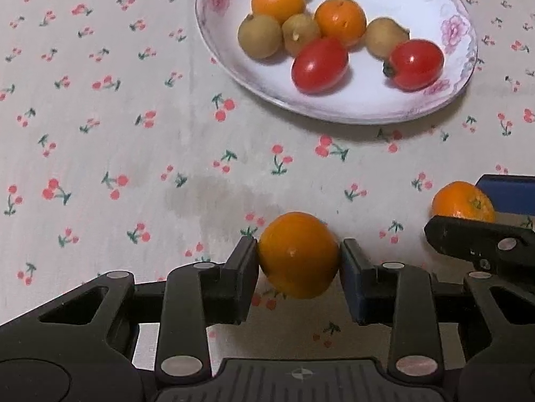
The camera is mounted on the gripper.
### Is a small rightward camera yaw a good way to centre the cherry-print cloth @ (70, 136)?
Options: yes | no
no

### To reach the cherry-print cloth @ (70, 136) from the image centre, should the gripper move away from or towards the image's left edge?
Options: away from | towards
towards

